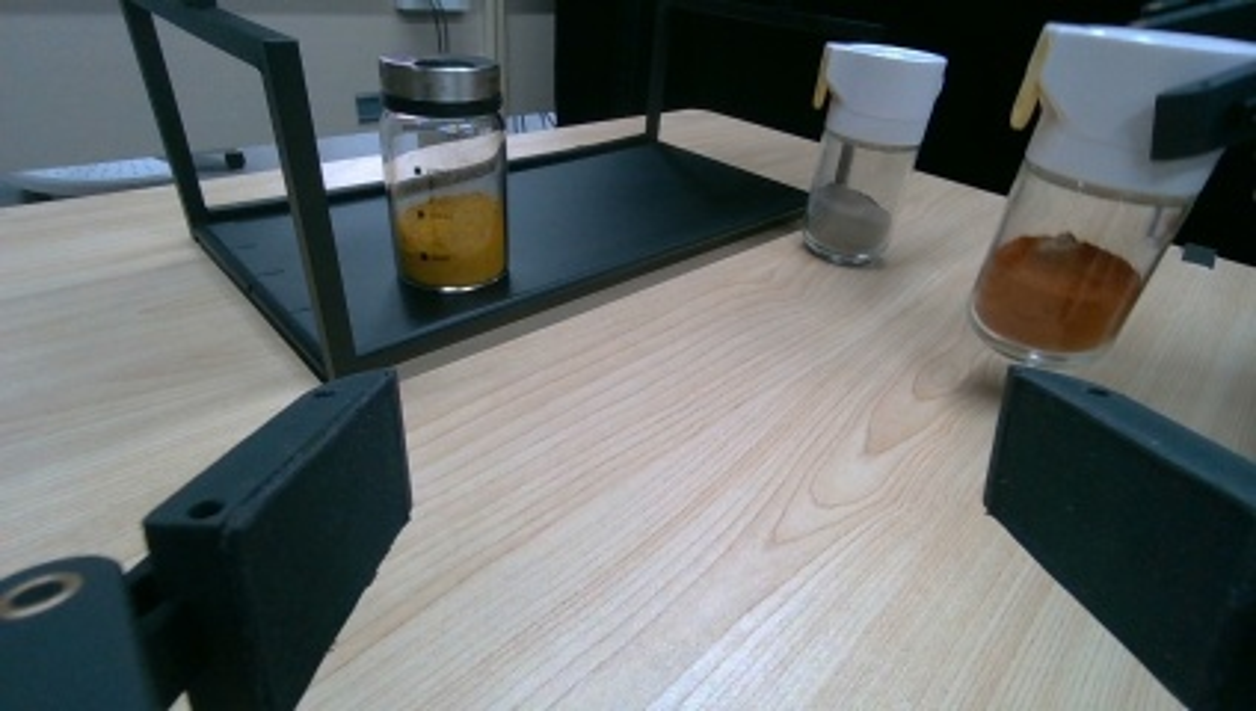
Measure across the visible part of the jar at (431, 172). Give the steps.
True size ≈ 5.6 cm
Edges: (387, 174), (505, 171)
Size in pixels = √((505 − 387)² + (174 − 171)²) = 118 px
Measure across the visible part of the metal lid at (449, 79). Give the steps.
True size ≈ 5.1 cm
Edges: (380, 79), (499, 79)
Size in pixels = 499 − 380 = 119 px
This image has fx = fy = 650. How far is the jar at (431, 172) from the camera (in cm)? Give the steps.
Depth = focal length × true size / size in pixels = 650 × 5.6 / 118 = 30.8 cm
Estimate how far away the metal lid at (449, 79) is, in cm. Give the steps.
Depth = focal length × true size / size in pixels = 650 × 5.1 / 119 = 27.9 cm
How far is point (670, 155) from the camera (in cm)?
58.0
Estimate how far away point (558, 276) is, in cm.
35.8
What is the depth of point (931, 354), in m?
0.339
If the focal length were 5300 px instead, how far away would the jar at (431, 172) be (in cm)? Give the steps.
Depth = focal length × true size / size in pixels = 5300 × 5.6 / 118 = 251.5 cm
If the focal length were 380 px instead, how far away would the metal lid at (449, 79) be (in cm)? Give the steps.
Depth = focal length × true size / size in pixels = 380 × 5.1 / 119 = 16.3 cm
